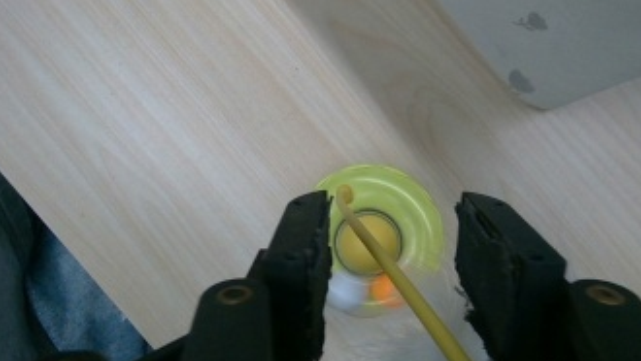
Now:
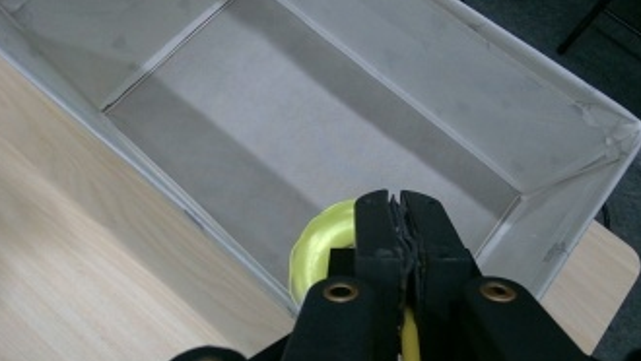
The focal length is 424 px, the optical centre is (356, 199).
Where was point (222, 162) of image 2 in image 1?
out of view
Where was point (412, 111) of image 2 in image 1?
out of view
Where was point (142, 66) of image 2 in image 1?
out of view
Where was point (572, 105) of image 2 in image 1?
out of view
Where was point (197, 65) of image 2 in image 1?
out of view
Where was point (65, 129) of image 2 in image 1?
out of view
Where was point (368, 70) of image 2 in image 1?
out of view
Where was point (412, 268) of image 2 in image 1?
on the gripper
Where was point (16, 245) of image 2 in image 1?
out of view
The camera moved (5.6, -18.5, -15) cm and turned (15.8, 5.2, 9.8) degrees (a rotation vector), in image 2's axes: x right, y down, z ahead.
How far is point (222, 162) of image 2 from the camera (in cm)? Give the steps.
Same point in image 1: out of view, so can't triangulate
Depth ~ 49.5 cm
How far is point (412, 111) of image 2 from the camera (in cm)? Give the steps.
Same point in image 1: out of view, so can't triangulate
Depth ~ 52.1 cm
